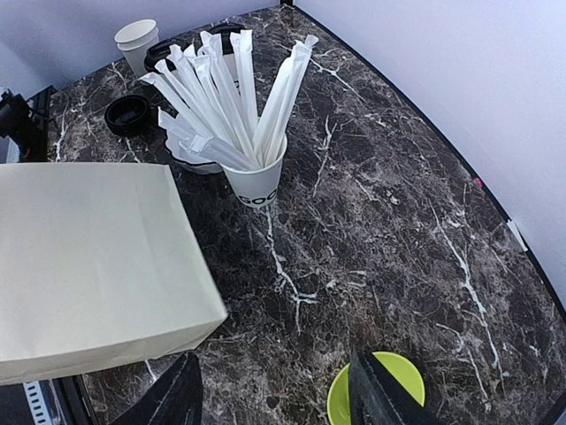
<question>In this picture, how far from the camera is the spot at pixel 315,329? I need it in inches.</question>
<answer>14.2 in</answer>
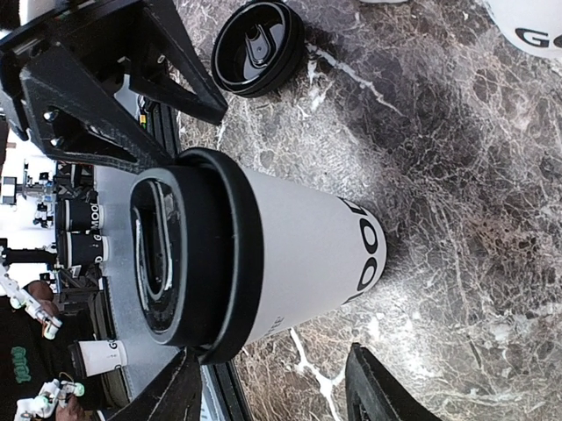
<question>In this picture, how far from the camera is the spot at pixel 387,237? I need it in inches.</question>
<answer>6.7 in</answer>
